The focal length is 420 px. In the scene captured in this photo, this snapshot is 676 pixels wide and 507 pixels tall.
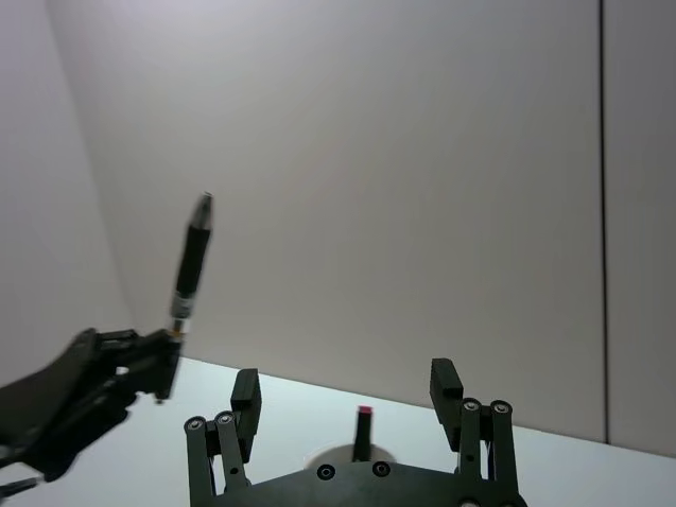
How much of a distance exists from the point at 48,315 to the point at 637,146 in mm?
963

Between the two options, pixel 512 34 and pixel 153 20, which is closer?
pixel 512 34

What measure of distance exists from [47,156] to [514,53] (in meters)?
0.80

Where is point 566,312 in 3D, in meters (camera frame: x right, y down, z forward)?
(0.262, 0.068, 0.479)

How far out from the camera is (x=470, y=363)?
1.841ft

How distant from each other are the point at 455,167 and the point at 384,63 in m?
0.15

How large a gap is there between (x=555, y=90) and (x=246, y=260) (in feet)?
1.69

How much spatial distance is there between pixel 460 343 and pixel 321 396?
0.26 metres

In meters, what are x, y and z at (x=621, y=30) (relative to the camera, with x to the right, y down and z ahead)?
(0.259, -0.204, 0.381)

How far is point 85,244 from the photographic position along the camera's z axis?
0.84 metres

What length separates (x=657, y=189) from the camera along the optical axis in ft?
1.32

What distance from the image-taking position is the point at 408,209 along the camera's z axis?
1.793ft

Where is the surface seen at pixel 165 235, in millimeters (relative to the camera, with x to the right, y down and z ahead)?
(-338, -34, 812)

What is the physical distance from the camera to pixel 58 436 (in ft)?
0.81

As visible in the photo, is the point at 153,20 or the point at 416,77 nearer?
the point at 416,77

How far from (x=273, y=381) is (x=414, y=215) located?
41.3 cm

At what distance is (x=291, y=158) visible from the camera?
2.020 feet

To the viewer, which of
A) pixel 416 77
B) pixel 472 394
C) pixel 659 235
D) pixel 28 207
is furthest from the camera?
pixel 28 207

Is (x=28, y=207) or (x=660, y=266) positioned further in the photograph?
(x=28, y=207)

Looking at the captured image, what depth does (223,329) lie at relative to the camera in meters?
0.81

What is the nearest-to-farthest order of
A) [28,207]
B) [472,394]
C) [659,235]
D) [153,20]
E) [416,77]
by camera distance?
1. [659,235]
2. [416,77]
3. [472,394]
4. [153,20]
5. [28,207]

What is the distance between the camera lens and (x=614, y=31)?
1.258 ft

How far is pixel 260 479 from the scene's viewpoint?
0.53 m
